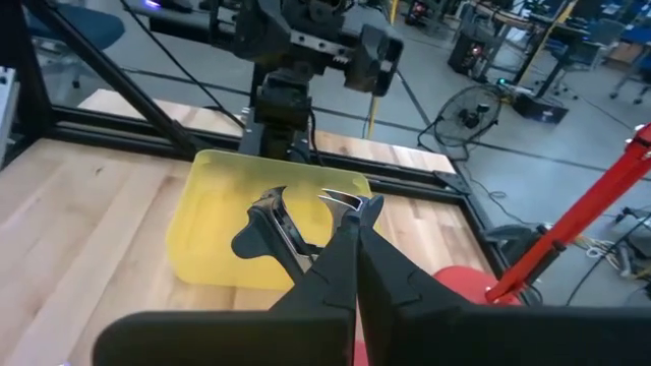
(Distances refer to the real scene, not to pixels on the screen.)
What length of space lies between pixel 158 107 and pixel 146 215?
0.165 metres

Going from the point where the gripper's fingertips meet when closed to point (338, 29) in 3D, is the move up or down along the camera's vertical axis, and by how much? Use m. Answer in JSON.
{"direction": "up", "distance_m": 0.169}

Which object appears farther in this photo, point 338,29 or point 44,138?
point 44,138

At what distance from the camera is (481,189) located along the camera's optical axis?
7.701ft

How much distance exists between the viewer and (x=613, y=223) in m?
2.344

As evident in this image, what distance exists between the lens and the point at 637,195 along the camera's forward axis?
2.696 m

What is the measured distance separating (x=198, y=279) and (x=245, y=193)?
16.5 centimetres

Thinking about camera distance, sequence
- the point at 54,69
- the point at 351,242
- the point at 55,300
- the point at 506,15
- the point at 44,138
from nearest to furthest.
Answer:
the point at 351,242 < the point at 55,300 < the point at 44,138 < the point at 54,69 < the point at 506,15

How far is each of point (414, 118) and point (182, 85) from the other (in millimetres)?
2054

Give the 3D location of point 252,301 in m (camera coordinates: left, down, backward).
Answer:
(0.081, 0.135, -0.382)

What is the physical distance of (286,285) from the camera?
39.7 centimetres

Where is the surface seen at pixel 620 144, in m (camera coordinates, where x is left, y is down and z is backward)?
(-3.533, -0.477, -3.856)

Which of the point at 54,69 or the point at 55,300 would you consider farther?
the point at 54,69

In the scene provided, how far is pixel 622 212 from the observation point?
241.0 cm

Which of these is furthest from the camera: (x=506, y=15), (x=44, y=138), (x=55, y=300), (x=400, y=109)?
(x=506, y=15)

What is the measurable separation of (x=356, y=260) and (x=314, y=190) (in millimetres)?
458

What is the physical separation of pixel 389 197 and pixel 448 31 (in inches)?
247.49

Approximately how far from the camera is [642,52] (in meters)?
4.924

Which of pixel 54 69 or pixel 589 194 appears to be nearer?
pixel 589 194

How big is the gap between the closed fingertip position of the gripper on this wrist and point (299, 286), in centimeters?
4.6

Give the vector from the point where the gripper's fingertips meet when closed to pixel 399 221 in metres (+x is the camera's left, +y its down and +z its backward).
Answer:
(-0.119, 0.042, -0.448)

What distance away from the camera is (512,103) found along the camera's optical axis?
12.959 feet

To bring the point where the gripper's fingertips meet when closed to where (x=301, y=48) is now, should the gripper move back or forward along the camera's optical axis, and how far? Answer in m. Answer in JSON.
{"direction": "forward", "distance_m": 0.201}

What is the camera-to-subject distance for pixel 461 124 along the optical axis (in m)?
2.518

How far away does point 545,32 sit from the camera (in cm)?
360.1

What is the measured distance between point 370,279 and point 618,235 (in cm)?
298.4

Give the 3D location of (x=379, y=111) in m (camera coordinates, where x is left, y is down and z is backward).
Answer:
(-0.531, -0.685, -3.057)
